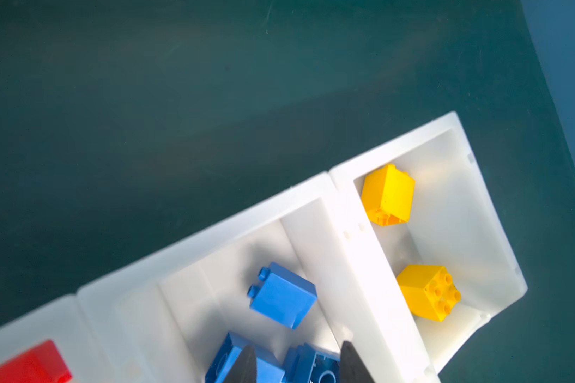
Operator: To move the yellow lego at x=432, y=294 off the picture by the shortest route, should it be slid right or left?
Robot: Right.
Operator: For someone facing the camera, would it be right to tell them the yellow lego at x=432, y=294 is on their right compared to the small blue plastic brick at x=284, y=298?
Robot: No.
